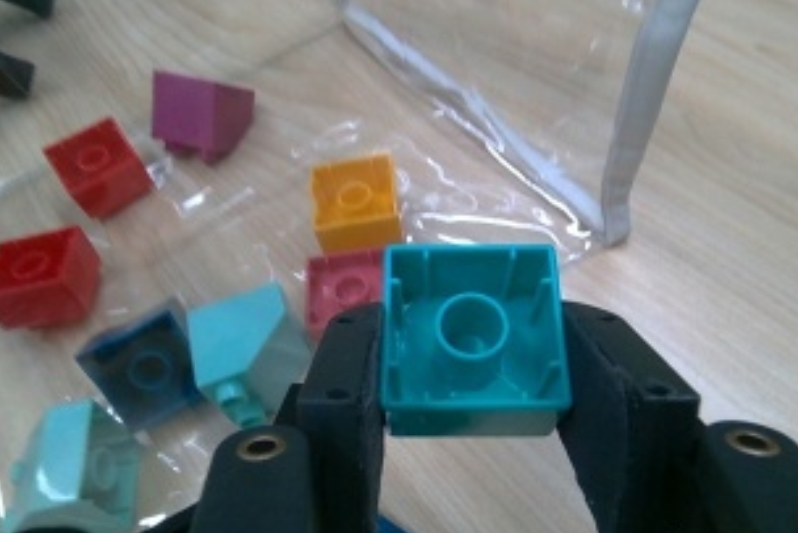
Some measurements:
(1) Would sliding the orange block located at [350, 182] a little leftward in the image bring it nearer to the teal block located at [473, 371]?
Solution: No
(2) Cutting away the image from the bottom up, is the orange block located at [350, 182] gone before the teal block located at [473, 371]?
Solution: No
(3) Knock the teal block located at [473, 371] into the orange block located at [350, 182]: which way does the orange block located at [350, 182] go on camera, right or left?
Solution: Left
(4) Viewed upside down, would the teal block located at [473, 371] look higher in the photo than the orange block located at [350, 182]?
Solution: Yes
